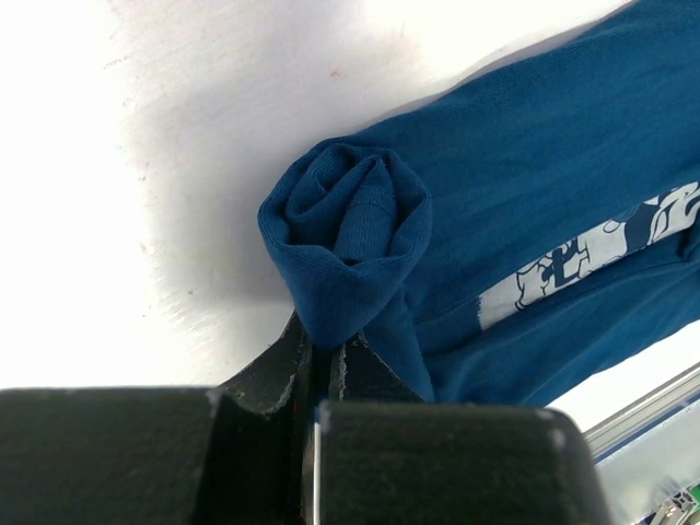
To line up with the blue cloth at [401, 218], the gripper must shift right.
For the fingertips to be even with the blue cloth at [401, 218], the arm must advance 0.011 meters.
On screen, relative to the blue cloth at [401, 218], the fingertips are lower.
